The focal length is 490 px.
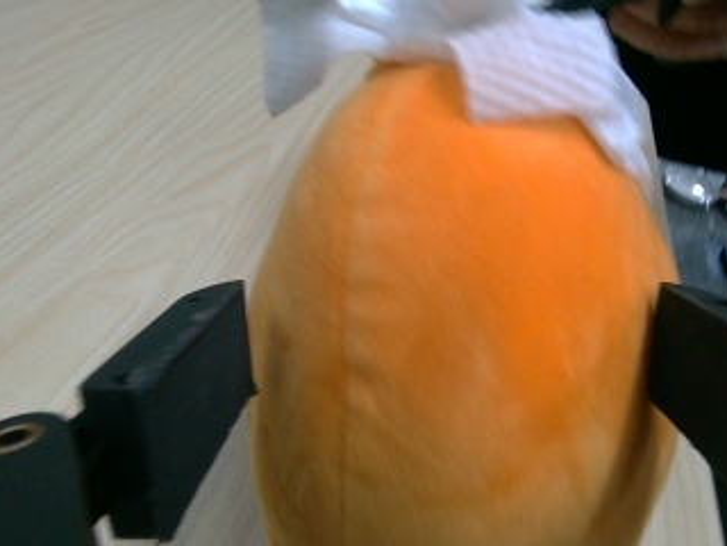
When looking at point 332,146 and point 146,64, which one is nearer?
point 332,146

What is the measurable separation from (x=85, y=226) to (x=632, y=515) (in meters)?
0.240

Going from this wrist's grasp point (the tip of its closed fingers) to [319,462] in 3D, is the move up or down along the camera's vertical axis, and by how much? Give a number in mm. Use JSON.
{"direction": "down", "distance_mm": 25}

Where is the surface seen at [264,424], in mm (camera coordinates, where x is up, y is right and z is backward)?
(-29, -19, -98)

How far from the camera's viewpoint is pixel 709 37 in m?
0.186

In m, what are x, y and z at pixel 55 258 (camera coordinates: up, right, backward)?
(0.006, -0.130, -0.221)

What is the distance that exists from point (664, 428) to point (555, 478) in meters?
0.036

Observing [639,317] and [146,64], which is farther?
[146,64]

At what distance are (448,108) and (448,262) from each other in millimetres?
35

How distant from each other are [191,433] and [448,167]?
0.203 ft

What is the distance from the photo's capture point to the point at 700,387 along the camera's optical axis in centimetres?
7.9

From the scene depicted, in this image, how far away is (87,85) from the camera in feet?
1.060

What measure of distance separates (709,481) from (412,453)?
0.151m

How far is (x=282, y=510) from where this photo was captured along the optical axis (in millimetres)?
93

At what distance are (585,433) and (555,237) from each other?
0.113 ft

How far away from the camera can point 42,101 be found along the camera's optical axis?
1.004 ft

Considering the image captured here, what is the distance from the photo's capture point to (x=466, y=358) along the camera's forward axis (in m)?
0.080

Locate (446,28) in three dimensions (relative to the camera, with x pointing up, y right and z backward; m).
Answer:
(0.053, 0.018, -0.106)

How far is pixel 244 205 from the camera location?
10.00 inches

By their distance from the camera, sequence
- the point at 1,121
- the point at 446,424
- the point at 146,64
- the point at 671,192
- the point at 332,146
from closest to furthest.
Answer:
the point at 446,424
the point at 332,146
the point at 1,121
the point at 146,64
the point at 671,192

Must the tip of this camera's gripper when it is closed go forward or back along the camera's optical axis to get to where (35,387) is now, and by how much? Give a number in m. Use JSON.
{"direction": "forward", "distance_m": 0.066}

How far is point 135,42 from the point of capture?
371 millimetres

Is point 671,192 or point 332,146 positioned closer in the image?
point 332,146

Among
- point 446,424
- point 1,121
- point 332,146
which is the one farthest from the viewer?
point 1,121

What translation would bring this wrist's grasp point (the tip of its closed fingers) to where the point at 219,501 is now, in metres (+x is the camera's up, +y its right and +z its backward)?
(-0.063, -0.063, -0.043)

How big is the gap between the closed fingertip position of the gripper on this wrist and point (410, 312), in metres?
0.032

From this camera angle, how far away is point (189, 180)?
0.866 ft
